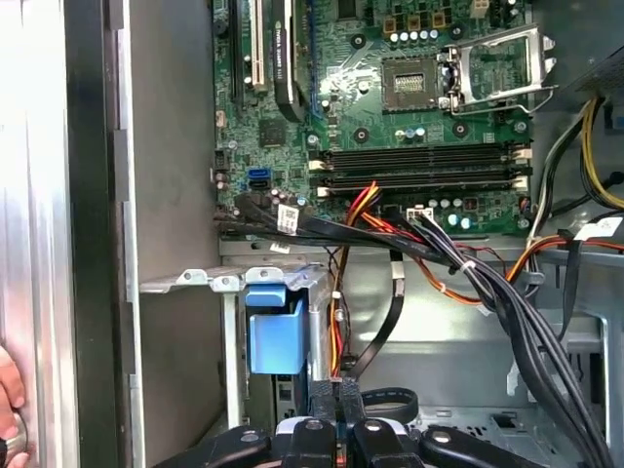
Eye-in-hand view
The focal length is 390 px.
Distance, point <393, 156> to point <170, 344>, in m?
Around 0.206 m.
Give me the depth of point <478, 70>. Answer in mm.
Around 288 mm.
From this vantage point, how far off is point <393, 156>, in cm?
Around 29.4 cm.
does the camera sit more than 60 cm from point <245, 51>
No.
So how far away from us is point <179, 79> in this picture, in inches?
Around 10.4 in.
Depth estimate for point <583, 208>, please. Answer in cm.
Around 28.9 cm.
